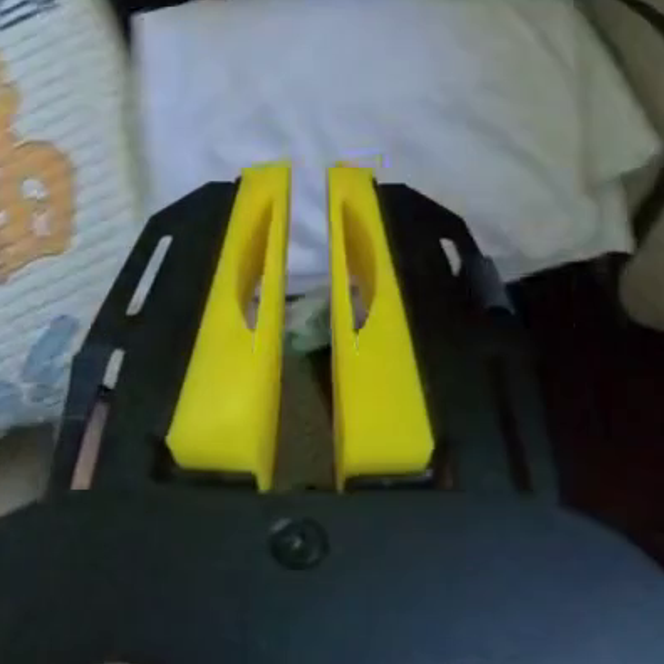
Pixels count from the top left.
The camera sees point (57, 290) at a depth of 31.4 cm.
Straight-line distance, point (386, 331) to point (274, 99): 20.4 cm.
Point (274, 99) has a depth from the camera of 23.5 cm.
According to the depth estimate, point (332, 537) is 5.4 cm from the camera.
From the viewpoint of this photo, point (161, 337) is 7.7 cm away.
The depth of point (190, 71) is 22.8 cm.
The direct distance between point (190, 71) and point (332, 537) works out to 25.5 cm.
